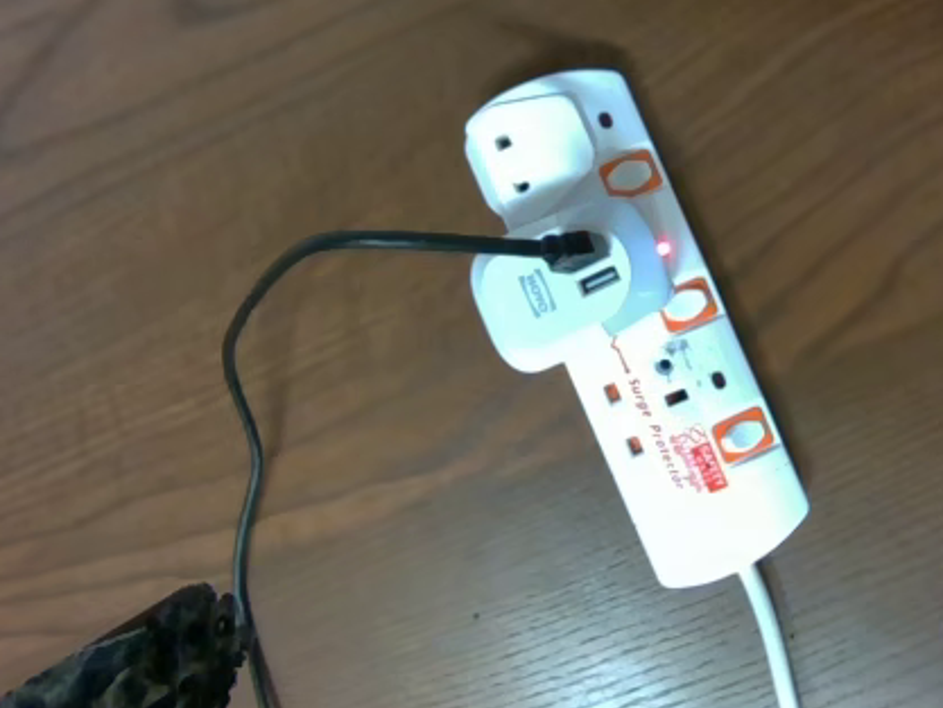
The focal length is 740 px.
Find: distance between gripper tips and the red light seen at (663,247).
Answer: 20.3 centimetres
